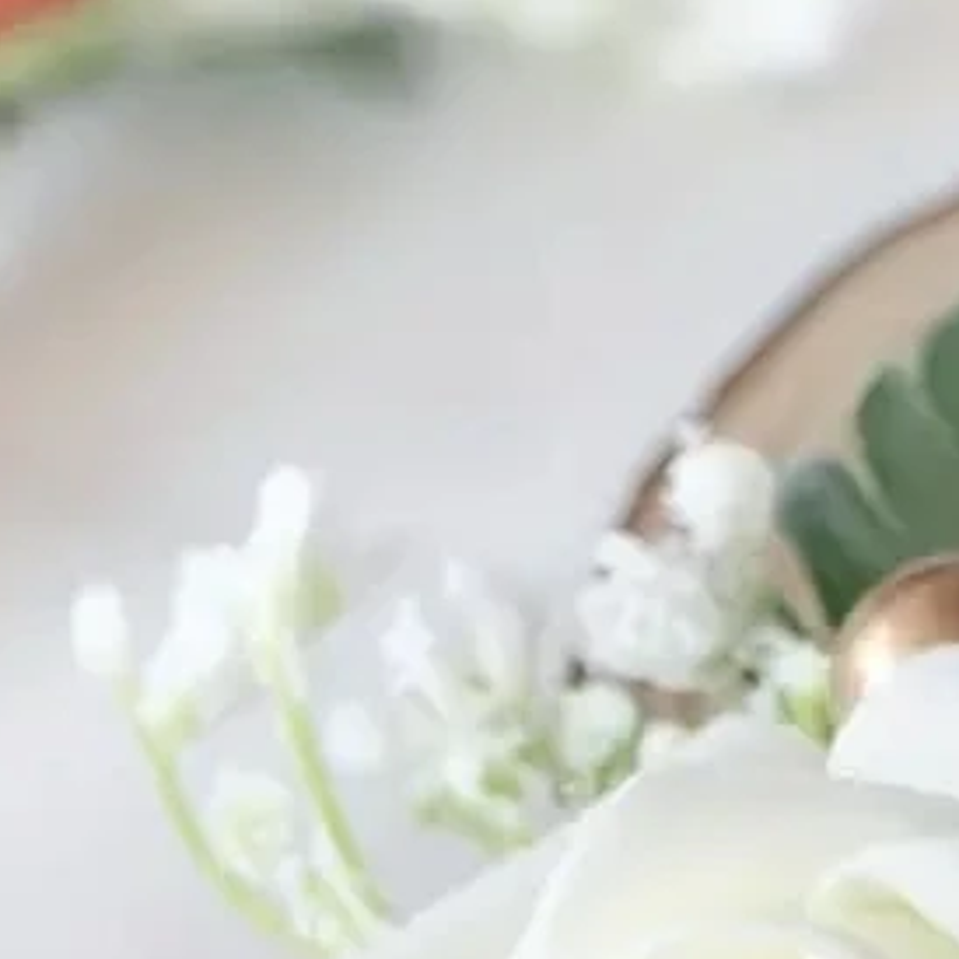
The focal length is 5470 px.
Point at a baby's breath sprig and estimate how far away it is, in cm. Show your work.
Pixel: (442, 684)
Edge pixels: (148, 754), (785, 607)
Apparent size = √((785 − 148)² + (754 − 607)²) = 654 px
True size ≈ 3.1 cm
Depth = focal length × true size / apparent size = 5470 × 3.1 / 654 = 25.9 cm
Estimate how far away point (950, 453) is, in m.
0.268
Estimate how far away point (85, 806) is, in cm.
34.6
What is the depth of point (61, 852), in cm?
34.2
